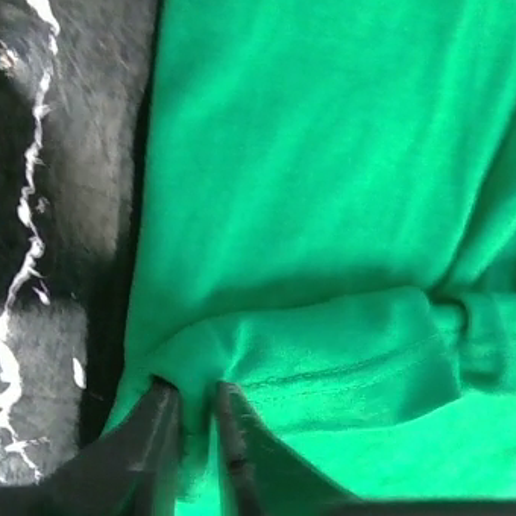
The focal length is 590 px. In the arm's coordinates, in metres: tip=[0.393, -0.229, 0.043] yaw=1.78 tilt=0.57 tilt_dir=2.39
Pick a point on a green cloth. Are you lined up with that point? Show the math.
Green cloth: at (409, 138)
Going straight down, the gripper lands at: (195, 390)
Offset right in the picture ≈ 0.076 m
Offset up in the picture ≈ 0.051 m
Picture right, in the arm's axes = (cos(yaw), sin(yaw)) = (cos(1.78), sin(1.78)) = (-0.208, 0.978)
Picture up, in the arm's axes = (-sin(yaw), cos(yaw)) = (-0.978, -0.208)
Move = offset right * picture right + offset up * picture up = 0.076 * (-0.208, 0.978) + 0.051 * (-0.978, -0.208) = (-0.066, 0.064) m
Goal = tip + move = (0.393, -0.229) + (-0.066, 0.064) = (0.327, -0.165) m
Length of the move = sqrt((-0.066)^2 + 0.064^2) = 0.092 m
Lined up (within 0.02 m)? 0.092 >= 0.02, so no
